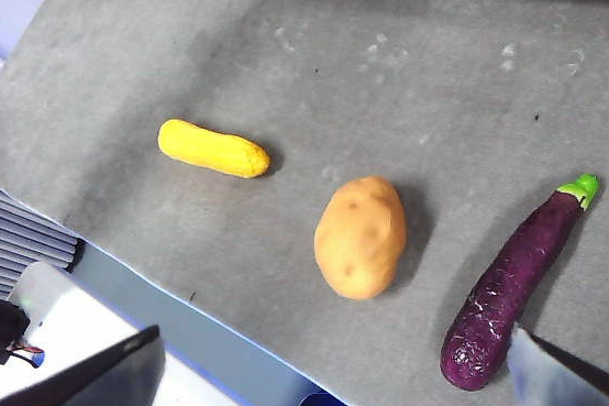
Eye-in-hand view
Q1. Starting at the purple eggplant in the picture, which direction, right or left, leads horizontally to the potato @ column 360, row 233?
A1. Left

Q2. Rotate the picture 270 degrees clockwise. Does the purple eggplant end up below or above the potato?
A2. Above

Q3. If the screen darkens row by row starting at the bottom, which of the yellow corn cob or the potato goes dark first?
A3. The potato

